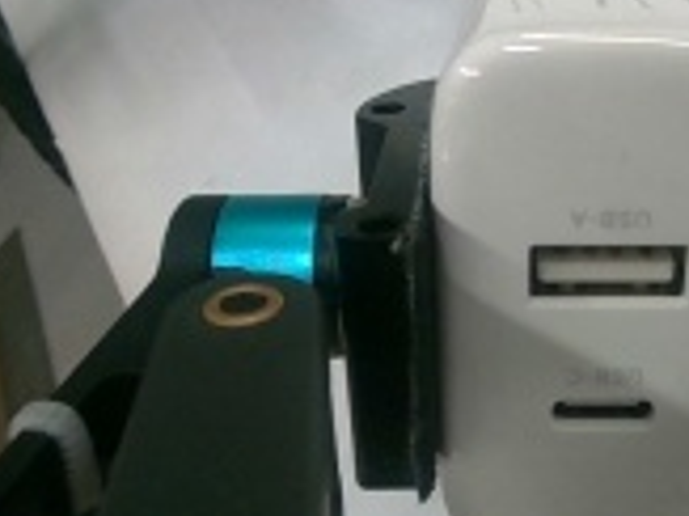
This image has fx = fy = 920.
the spot at (183, 234) observed depth:
0.10 m
the spot at (35, 52) to the spot at (162, 2) dist:
0.09 m
foreground pick, the spot at (145, 272) vs the spot at (390, 200):
The spot at (390, 200)
dist the spot at (238, 391) to the spot at (615, 103):
0.04 m
the spot at (390, 200) / the spot at (183, 234) distance:
0.02 m
